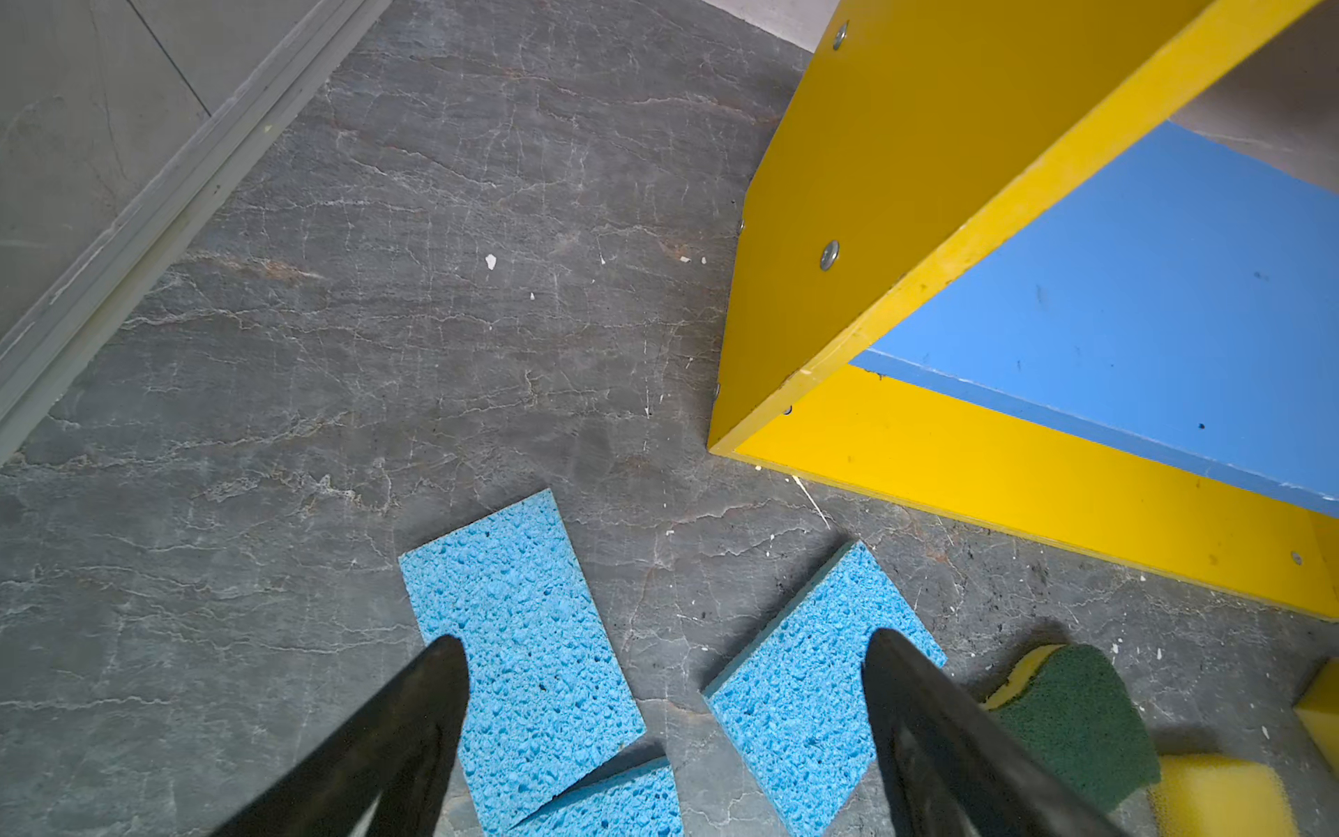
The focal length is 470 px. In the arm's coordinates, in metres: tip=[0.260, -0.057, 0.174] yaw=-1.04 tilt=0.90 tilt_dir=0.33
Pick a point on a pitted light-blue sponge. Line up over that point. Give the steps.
Pitted light-blue sponge: pixel (495, 582)
Where the gripper would land: (596, 638)
Offset right in the picture ≈ -0.050 m
Offset up in the picture ≈ 0.024 m
Picture right, in the arm's axes = (cos(yaw), sin(yaw)) = (cos(-1.04), sin(-1.04)) = (0.506, -0.862)
Picture up, in the arm's axes = (-sin(yaw), cos(yaw)) = (0.862, 0.506)
Move = offset right · picture right + offset up · picture up = -0.050 · (0.506, -0.862) + 0.024 · (0.862, 0.506) = (-0.005, 0.055) m
Target = tip + move = (0.260, -0.057) + (-0.005, 0.055) = (0.255, -0.002) m
Distance to move = √((-0.005)² + 0.055²) = 0.055 m
Lined up before the move (within 0.02 m)? 0.055 ≥ 0.02, so no
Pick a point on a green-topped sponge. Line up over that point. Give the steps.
Green-topped sponge: pixel (1062, 704)
Where the gripper would land: (596, 638)
Offset right in the picture ≈ 0.260 m
Offset up in the picture ≈ -0.035 m
Picture right, in the arm's axes = (cos(yaw), sin(yaw)) = (cos(-1.04), sin(-1.04)) = (0.506, -0.862)
Picture up, in the arm's axes = (-sin(yaw), cos(yaw)) = (0.862, 0.506)
Move = offset right · picture right + offset up · picture up = 0.260 · (0.506, -0.862) + (-0.035) · (0.862, 0.506) = (0.101, -0.242) m
Target = tip + move = (0.260, -0.057) + (0.101, -0.242) = (0.361, -0.299) m
Distance to move = √(0.101² + (-0.242)²) = 0.262 m
Lined up before the move (within 0.02 m)? 0.262 ≥ 0.02, so no
